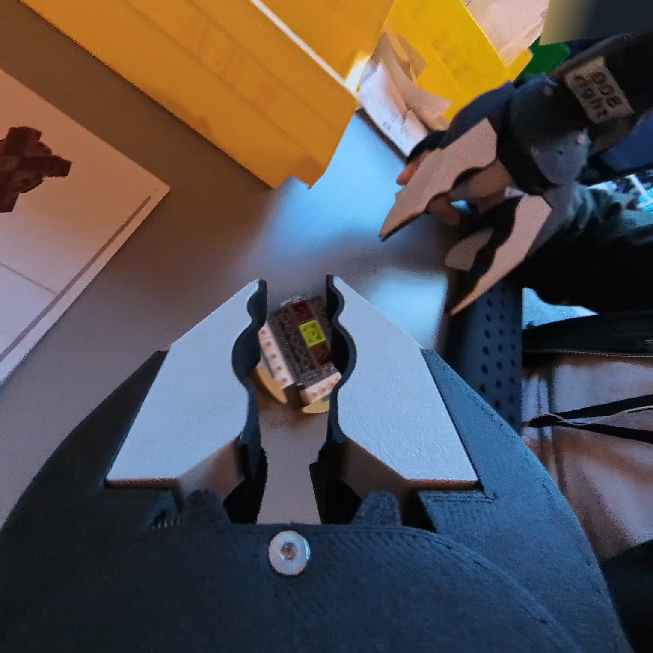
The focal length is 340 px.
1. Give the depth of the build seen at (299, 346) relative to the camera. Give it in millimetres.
225 mm
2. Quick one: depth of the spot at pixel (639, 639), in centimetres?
25.0 cm
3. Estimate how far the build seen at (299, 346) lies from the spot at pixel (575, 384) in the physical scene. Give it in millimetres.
336 mm
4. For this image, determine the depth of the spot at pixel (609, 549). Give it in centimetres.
30.1 cm
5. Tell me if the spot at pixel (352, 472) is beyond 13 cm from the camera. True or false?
false
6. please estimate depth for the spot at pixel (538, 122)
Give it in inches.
9.2 in
